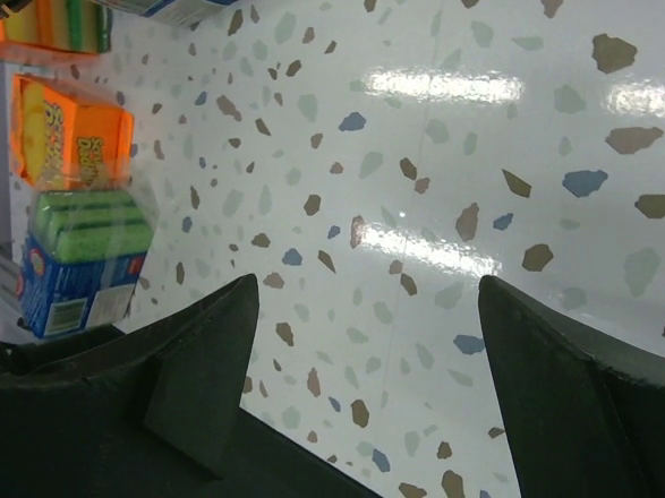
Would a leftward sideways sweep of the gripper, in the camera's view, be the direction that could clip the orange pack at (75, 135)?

yes

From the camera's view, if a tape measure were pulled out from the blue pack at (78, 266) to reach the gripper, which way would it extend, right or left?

right

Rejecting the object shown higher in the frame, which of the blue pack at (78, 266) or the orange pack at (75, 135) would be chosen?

the blue pack

